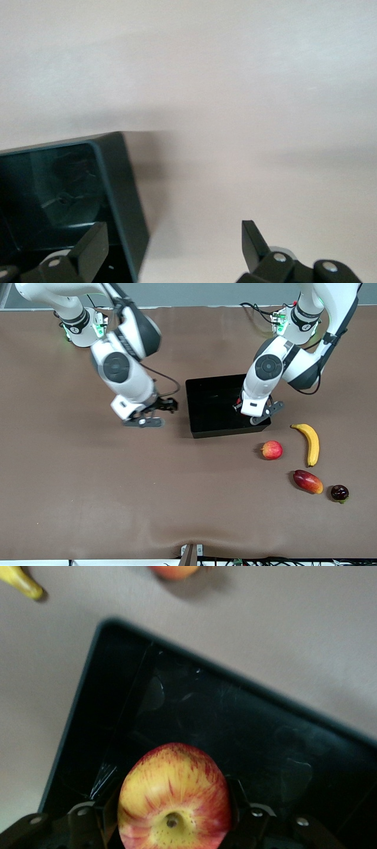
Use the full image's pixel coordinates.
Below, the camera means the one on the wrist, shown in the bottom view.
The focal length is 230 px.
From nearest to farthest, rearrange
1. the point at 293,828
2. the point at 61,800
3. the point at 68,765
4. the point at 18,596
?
the point at 293,828 < the point at 68,765 < the point at 61,800 < the point at 18,596

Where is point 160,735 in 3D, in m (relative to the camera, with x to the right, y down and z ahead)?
(-0.036, 0.030, 0.271)

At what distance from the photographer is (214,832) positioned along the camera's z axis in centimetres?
12.5

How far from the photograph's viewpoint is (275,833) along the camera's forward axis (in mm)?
101

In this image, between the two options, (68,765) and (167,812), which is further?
(68,765)

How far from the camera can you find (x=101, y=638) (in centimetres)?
15.4

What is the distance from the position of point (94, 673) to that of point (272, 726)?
7.53 inches

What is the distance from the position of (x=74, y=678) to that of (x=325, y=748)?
30.0 cm

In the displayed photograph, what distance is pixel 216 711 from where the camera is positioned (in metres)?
0.258

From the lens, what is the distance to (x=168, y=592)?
0.235m

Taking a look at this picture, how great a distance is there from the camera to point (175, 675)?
0.254 metres

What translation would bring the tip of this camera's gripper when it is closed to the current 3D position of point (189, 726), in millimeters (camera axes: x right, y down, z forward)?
(8, -44, 101)

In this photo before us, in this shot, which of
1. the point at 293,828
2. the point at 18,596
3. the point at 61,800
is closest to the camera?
the point at 293,828

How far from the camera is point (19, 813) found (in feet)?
1.051

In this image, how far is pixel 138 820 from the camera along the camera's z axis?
4.80 inches

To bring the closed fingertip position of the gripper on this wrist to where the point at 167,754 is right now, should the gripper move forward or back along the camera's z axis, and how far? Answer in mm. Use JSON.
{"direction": "back", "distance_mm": 28}

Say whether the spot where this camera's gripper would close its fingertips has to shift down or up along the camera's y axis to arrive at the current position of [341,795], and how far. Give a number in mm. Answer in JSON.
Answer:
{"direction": "down", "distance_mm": 39}

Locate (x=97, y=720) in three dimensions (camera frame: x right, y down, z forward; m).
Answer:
(-0.088, 0.010, 0.216)

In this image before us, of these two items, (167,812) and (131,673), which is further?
(131,673)

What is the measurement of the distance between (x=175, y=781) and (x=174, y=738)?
147 mm

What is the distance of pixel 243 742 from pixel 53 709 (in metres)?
0.234

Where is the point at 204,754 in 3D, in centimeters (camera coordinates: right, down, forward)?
(0.9, 2.9, 14.7)

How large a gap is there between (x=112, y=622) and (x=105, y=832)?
126mm

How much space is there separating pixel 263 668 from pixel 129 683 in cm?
14.8

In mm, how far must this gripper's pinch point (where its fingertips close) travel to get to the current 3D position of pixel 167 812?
42

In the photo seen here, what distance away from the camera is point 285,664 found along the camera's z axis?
0.240m

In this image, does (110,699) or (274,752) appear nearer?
(110,699)
